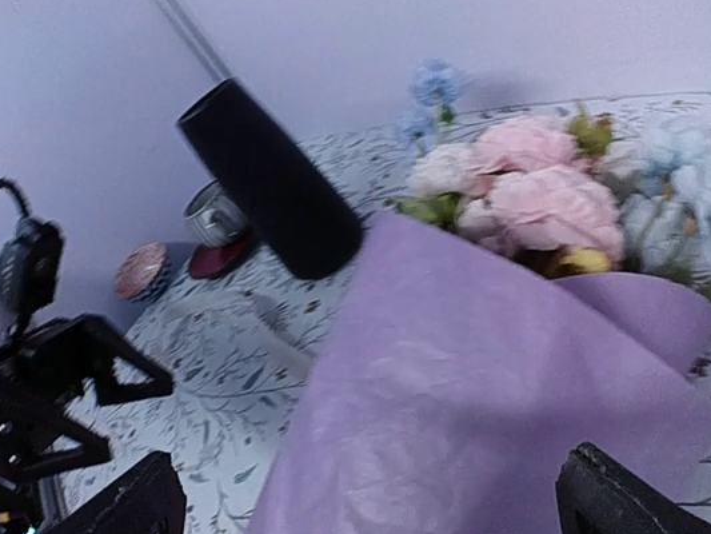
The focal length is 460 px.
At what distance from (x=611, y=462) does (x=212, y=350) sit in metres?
0.480

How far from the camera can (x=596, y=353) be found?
0.579ft

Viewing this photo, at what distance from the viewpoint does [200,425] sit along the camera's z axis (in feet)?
1.371

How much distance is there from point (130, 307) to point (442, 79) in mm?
645

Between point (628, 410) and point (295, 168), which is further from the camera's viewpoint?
point (295, 168)

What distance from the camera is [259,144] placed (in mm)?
389

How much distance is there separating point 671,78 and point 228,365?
548mm

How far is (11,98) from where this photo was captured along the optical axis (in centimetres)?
55.9

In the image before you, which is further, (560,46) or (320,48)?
(320,48)

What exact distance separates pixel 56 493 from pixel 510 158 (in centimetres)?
65.3

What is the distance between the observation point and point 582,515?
0.083 metres

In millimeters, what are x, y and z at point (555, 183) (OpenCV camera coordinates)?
(103, -42, 216)

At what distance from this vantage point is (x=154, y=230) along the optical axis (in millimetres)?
763

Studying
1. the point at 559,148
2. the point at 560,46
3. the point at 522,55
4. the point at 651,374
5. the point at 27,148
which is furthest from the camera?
the point at 27,148

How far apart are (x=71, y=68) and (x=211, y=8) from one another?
273 millimetres

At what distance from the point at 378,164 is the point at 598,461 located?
1.805ft

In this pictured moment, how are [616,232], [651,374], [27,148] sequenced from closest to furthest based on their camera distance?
[651,374] → [616,232] → [27,148]

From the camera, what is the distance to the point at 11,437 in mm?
189

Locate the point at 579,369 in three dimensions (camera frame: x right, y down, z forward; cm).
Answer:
(9.5, 4.4, 17.5)

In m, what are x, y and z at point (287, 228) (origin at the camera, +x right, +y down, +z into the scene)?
(-0.066, -0.037, 0.440)

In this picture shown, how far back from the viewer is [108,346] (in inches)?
10.93

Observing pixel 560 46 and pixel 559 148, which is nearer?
pixel 559 148

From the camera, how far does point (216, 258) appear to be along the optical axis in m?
0.646
